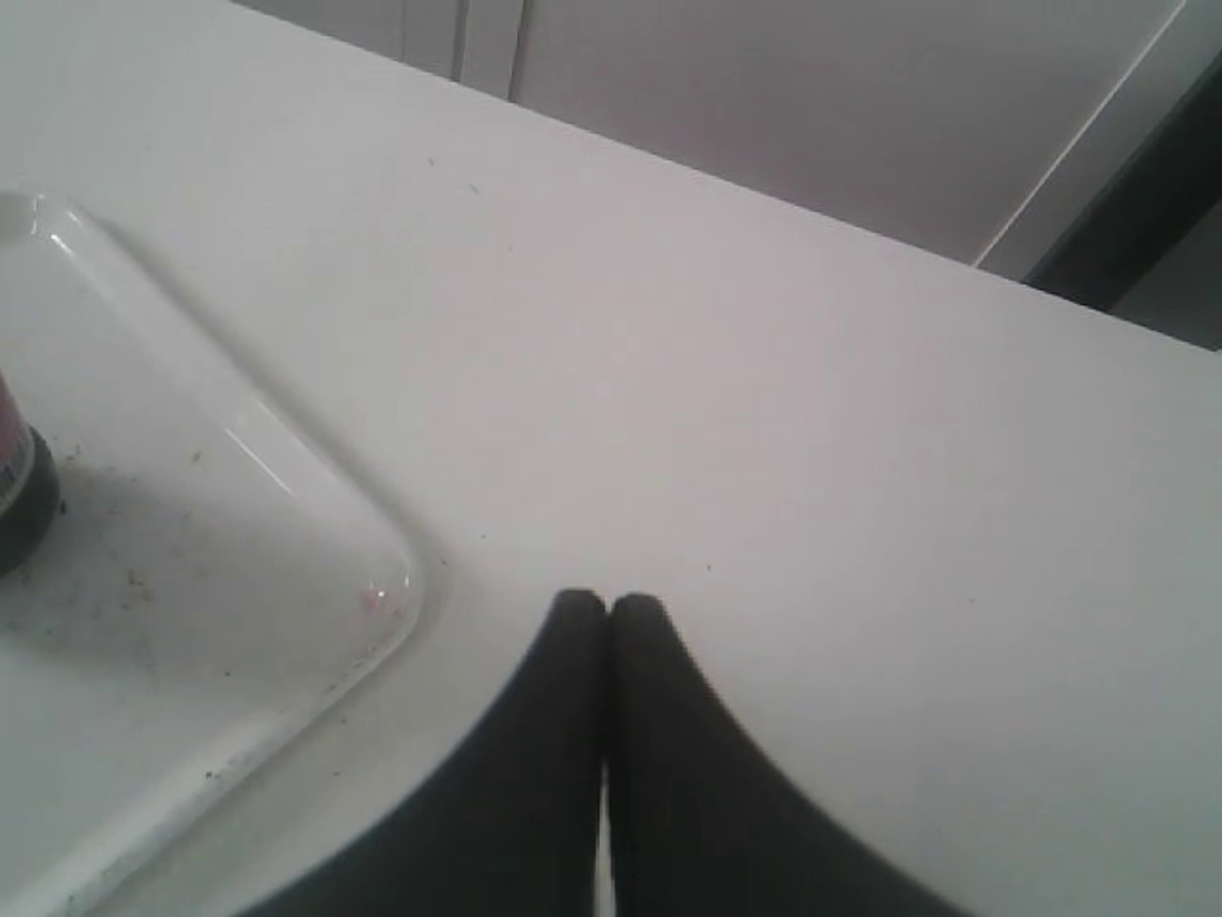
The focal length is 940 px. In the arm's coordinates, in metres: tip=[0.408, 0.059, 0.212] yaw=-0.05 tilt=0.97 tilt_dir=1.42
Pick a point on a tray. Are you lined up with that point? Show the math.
Tray: pixel (218, 583)
Where the gripper would land if lowered straight down: (486, 910)
Gap right in the image: about -0.100 m
Gap up in the image: about 0.098 m
Image right, in the arm's axes = (cos(yaw), sin(yaw)) = (cos(-0.05), sin(-0.05)) = (0.999, -0.050)
Image up, in the arm's axes = (-sin(yaw), cos(yaw)) = (0.050, 0.999)
Move = gap right * image right + gap up * image up = -0.100 * (0.999, -0.050) + 0.098 * (0.050, 0.999) = (-0.095, 0.103) m
Goal = tip + move = (0.408, 0.059) + (-0.095, 0.103) = (0.313, 0.162) m
Length of the move = sqrt((-0.095)^2 + 0.103^2) = 0.140 m
Lined up (within 0.02 m)? 0.140 >= 0.02, so no
